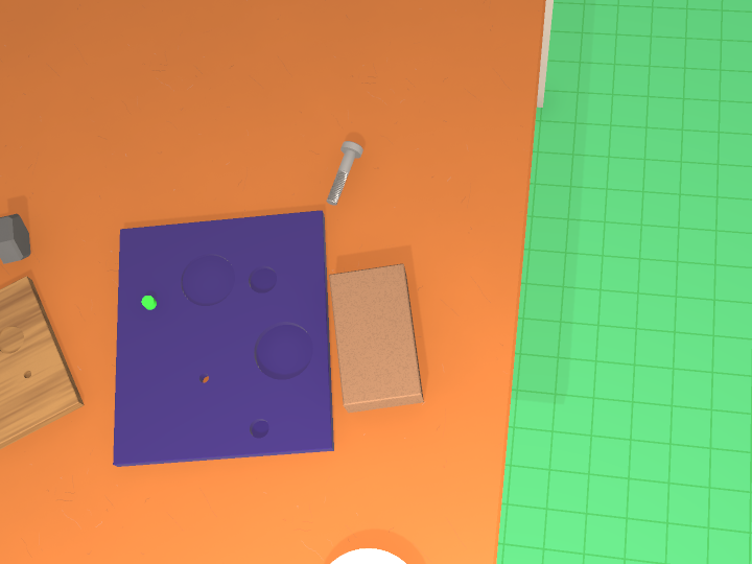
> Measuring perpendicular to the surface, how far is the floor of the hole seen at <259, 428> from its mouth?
around 7 mm
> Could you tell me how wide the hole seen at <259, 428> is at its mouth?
around 13 mm
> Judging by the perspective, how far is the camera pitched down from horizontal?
around 70°
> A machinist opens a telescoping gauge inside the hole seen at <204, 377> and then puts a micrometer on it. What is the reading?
around 6 mm
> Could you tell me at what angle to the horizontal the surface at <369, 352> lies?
around 0°
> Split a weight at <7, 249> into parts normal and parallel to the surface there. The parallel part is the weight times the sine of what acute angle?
around 60°
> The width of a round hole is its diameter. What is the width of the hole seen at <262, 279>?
around 19 mm
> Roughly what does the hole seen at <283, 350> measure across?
around 40 mm
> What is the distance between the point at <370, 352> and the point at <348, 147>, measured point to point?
around 151 mm
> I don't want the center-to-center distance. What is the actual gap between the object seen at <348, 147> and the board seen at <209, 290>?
around 7 mm
